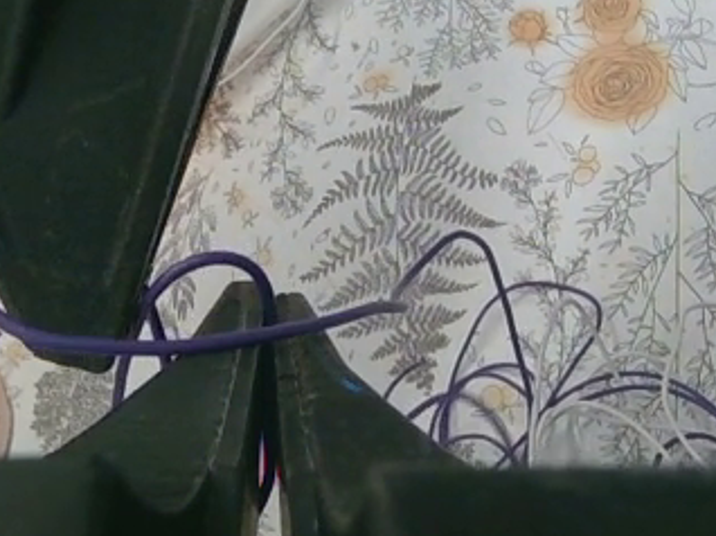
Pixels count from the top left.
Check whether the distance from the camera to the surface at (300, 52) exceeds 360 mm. Yep
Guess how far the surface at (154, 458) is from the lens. Approximately 78 mm
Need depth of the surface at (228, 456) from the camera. Approximately 79 mm
